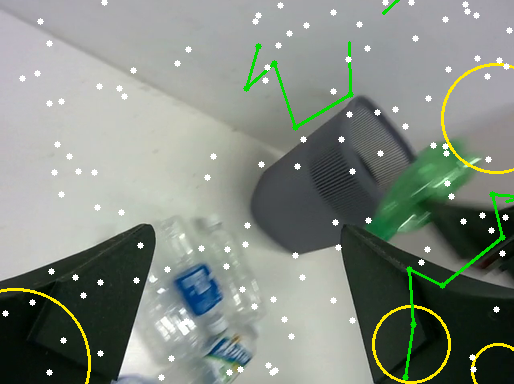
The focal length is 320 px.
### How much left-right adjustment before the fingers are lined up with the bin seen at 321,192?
121 millimeters right

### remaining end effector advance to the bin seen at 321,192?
~289 millimeters

